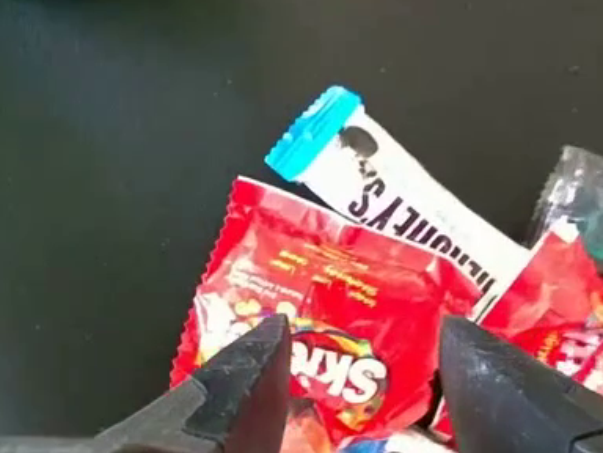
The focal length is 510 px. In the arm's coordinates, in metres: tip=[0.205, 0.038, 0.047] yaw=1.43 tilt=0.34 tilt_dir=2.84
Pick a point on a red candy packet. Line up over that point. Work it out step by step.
Red candy packet: at (363, 290)
Spot straight below the gripper: (350, 316)
Offset right in the picture ≈ 0.004 m
Offset up in the picture ≈ 0.008 m
Picture right, in the arm's axes = (cos(yaw), sin(yaw)) = (cos(1.43), sin(1.43)) = (0.140, 0.990)
Picture up, in the arm's axes = (-sin(yaw), cos(yaw)) = (-0.990, 0.140)
Move = offset right × picture right + offset up × picture up = 0.004 × (0.140, 0.990) + 0.008 × (-0.990, 0.140) = (-0.007, 0.005) m
Goal = tip + move = (0.205, 0.038) + (-0.007, 0.005) = (0.198, 0.043) m
Distance to move = √((-0.007)² + 0.005²) = 0.009 m
Lined up already (within 0.02 m)? 0.009 < 0.02, so yes
